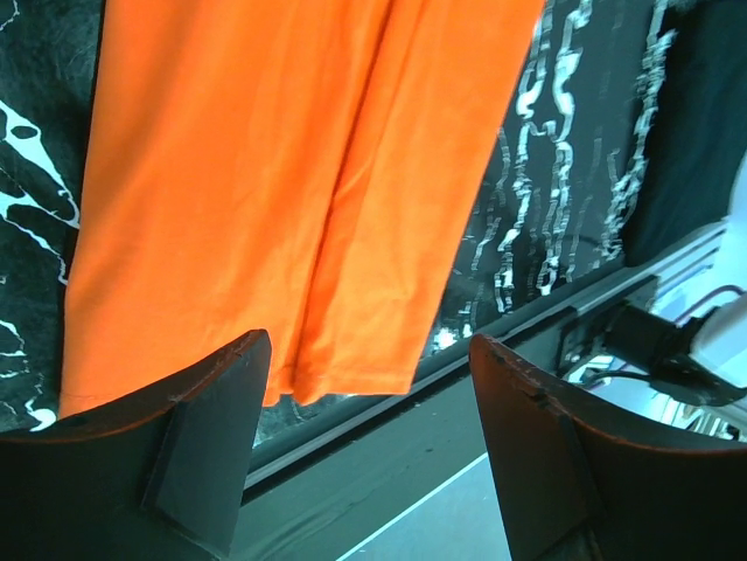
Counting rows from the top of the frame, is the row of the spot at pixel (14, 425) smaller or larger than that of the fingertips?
larger

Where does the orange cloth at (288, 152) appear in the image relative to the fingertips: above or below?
above

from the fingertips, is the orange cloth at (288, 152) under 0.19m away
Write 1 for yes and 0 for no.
1

